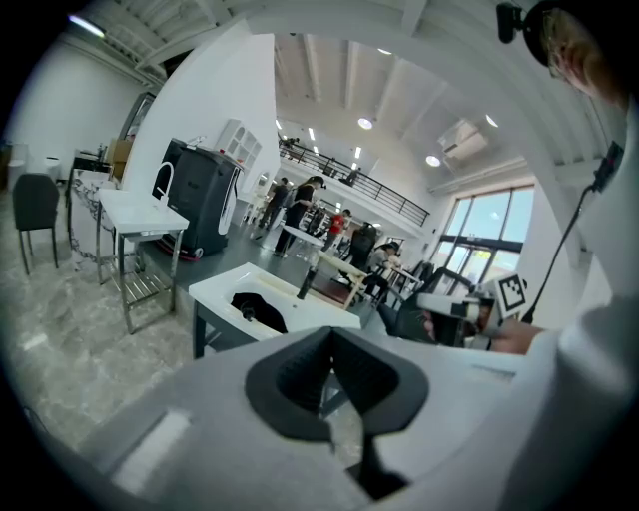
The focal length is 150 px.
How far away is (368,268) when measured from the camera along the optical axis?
219.9 centimetres

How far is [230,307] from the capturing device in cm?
45.4

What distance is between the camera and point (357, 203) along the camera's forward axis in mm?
5939

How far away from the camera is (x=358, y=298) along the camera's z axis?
261.2 cm

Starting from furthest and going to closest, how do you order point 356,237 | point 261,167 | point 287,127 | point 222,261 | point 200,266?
point 287,127, point 261,167, point 356,237, point 222,261, point 200,266

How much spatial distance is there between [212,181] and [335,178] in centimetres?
576.1

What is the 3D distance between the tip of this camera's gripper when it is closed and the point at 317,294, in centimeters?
100.8

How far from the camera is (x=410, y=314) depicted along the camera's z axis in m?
0.91

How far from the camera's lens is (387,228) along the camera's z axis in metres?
6.29

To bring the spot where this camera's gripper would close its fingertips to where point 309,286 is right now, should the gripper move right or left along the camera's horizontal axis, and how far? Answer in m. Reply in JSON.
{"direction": "left", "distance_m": 0.092}

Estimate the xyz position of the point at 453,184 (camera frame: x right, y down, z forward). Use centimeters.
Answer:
(491.9, -272.3, 442.9)

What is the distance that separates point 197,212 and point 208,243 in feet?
1.25

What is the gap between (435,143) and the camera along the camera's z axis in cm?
393.9

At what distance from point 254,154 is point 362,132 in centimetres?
466.1

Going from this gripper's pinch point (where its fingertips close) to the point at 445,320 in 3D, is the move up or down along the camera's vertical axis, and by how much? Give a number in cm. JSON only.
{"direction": "down", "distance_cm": 6.6}

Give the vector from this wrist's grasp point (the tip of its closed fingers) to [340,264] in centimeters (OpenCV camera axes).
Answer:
(9.3, 1.3, 86.5)

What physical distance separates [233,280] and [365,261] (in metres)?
1.73

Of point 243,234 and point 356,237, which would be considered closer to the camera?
point 356,237

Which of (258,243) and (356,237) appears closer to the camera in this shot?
(356,237)

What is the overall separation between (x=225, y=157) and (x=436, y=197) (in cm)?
789.4

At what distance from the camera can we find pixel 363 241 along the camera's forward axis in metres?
2.02

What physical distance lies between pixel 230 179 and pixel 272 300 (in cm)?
138.8

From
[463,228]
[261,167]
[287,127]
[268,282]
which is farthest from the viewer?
[287,127]

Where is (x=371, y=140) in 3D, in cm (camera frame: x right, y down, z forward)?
(191.4, -475.7, 520.6)

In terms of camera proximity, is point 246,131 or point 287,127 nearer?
point 246,131

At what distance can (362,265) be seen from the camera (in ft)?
6.78

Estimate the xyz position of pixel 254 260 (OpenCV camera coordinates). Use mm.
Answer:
(-1015, 88, 2018)
